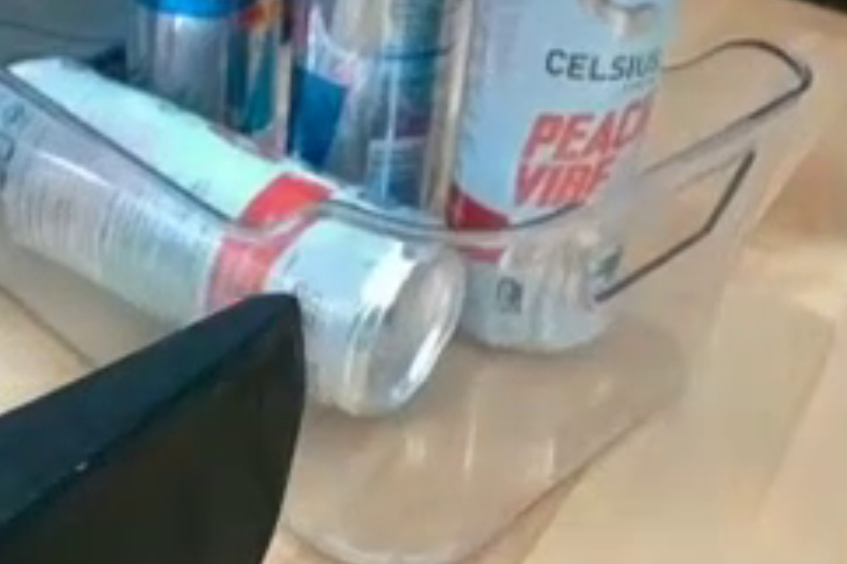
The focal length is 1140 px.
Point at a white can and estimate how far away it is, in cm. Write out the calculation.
Position in the image: (40, 176)
Edge pixels: (158, 314), (244, 146)
Size in pixels = √((244 - 158)² + (314 - 146)²) = 189 px
Actual size ≈ 5.2 cm
Distance = focal length × actual size / size in pixels = 1140 × 5.2 / 189 = 31.4 cm
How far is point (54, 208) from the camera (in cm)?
32.7
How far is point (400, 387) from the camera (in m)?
0.307
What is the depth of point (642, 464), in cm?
33.4
